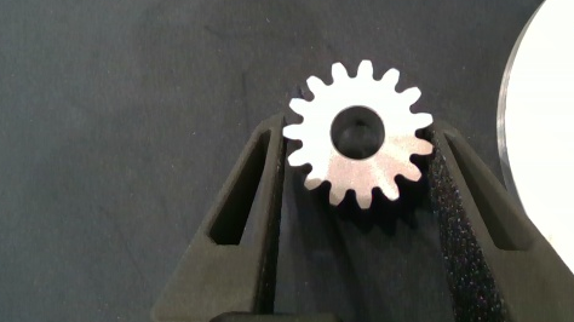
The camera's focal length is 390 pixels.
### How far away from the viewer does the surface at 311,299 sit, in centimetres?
13.4 centimetres.

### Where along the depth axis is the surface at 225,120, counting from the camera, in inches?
5.6 inches.

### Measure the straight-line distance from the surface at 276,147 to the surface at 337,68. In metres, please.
0.029 metres.

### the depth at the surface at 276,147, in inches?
4.1 inches.

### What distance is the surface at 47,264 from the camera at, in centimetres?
14.9 centimetres.

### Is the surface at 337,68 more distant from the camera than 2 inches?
Yes.

